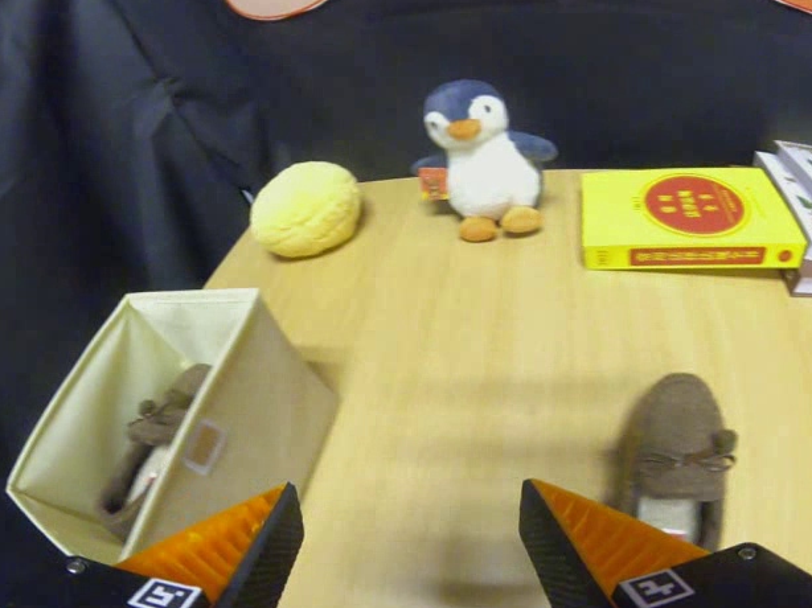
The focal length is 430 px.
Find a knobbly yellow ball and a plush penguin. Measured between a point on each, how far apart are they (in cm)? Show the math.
Knobbly yellow ball: pixel (306, 208), depth ≈ 54.2 cm
Plush penguin: pixel (484, 160), depth ≈ 48.4 cm
Offset in the image plane ≈ 23.1 cm
Depth offset = 54.2 - 48.4 = 5.8 cm
Distance = √(offset in the image plane² + depth offset²) = √(23.1² + 5.8²) = 23.8 cm
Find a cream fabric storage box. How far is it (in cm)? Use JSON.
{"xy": [251, 405], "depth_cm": 29.8}
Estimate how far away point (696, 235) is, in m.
0.385
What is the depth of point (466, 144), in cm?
47.0
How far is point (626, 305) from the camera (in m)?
0.409
